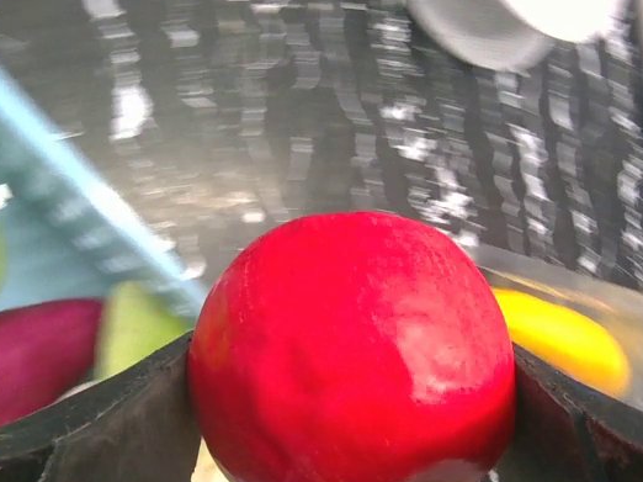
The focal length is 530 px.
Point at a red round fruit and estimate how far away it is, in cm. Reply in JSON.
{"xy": [354, 377], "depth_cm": 9.6}
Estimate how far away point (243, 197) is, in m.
0.308
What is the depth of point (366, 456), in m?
0.096
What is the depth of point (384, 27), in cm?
36.7
